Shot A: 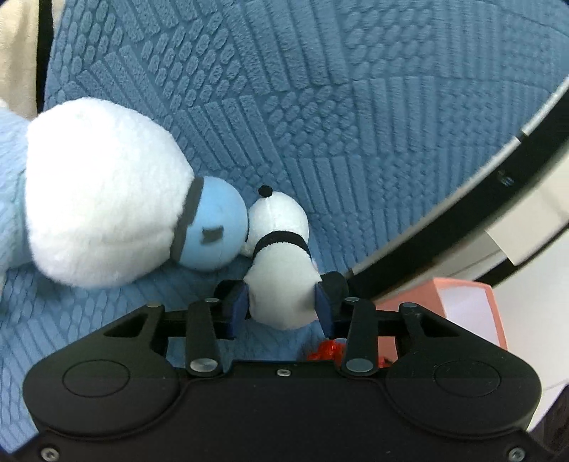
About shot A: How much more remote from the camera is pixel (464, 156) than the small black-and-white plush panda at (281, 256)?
0.030 m.

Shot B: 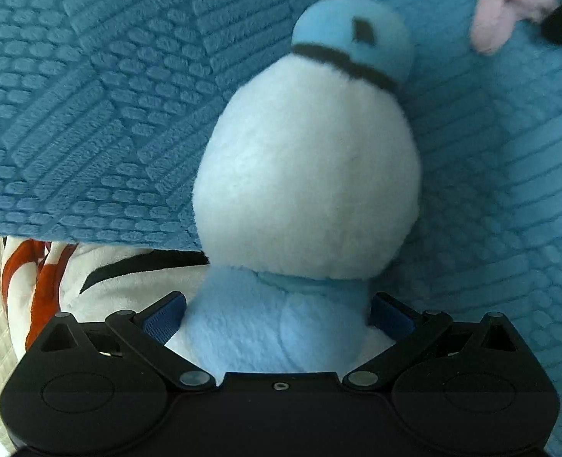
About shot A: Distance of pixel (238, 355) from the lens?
0.165 m.

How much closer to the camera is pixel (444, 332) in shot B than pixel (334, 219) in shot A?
0.163 m.

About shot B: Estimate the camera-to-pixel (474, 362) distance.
0.055 m.

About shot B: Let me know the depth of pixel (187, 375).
0.062 m.

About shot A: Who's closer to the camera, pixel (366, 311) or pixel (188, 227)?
Pixel (366, 311).

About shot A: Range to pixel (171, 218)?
0.125 m.

